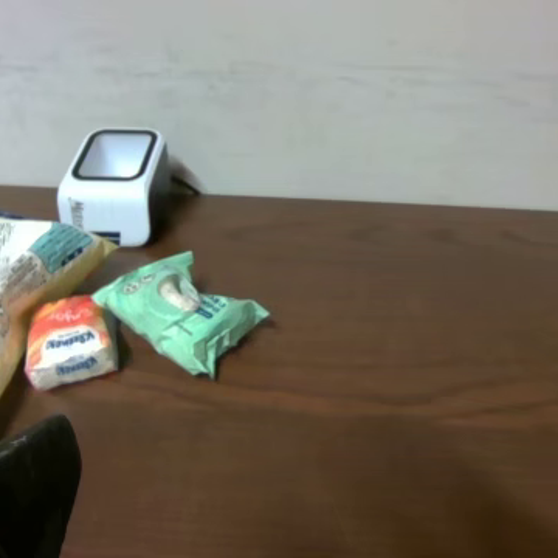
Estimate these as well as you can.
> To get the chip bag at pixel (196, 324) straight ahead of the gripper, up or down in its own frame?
down
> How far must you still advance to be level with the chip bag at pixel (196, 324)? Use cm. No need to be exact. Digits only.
22
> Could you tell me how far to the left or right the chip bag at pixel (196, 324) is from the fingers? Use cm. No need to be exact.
left: 9
